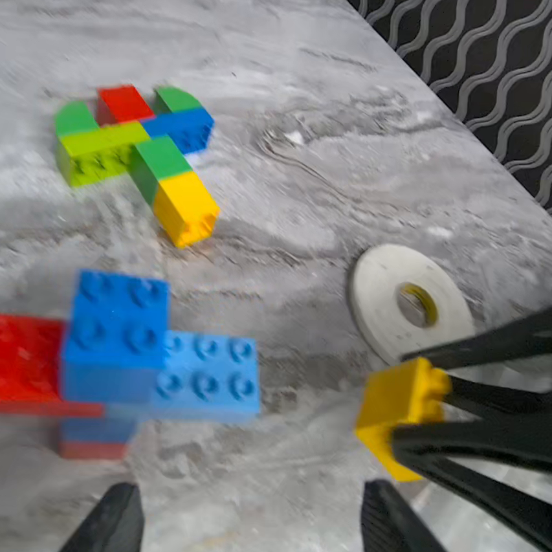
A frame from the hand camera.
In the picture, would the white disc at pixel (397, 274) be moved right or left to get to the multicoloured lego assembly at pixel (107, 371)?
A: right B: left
B

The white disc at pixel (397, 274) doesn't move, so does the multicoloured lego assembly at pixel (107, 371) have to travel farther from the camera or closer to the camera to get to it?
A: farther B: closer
A

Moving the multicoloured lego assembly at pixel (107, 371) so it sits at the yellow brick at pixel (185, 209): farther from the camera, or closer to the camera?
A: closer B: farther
B

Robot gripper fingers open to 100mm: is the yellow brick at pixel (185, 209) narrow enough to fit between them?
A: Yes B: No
A

